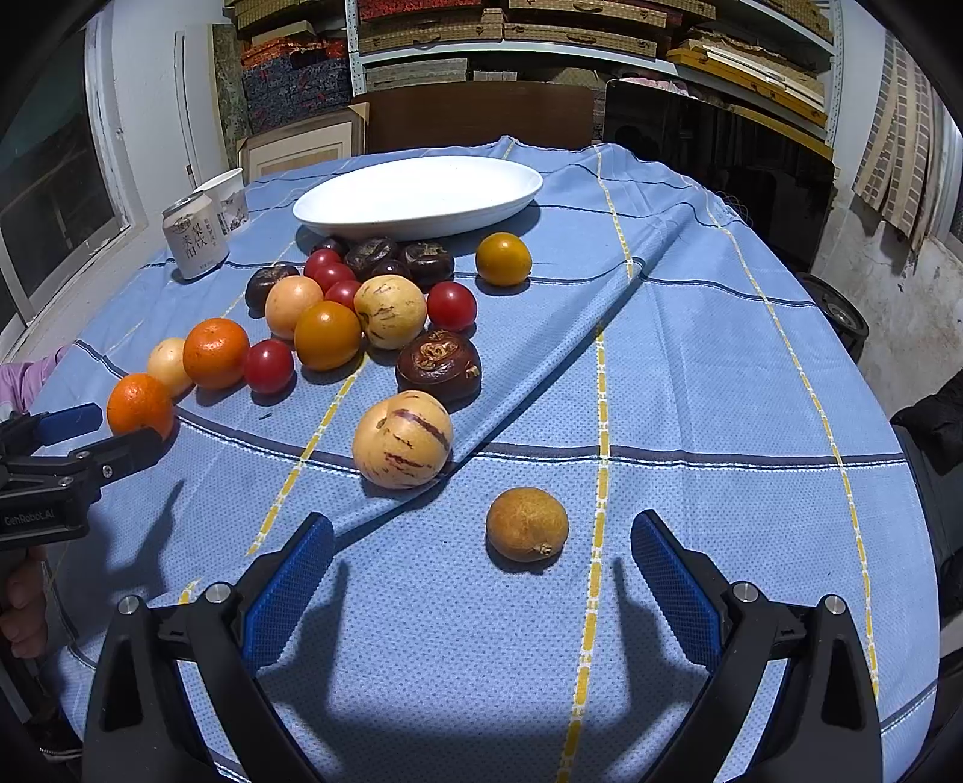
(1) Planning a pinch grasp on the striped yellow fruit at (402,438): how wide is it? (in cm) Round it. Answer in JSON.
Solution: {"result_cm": 4}
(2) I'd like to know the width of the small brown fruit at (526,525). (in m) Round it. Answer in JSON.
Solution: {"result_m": 0.03}
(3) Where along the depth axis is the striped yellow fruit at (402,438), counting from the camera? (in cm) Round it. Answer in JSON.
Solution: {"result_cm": 13}
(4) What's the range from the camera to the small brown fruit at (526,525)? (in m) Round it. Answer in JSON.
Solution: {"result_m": 0.12}
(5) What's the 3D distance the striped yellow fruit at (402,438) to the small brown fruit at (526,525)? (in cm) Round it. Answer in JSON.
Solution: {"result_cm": 5}
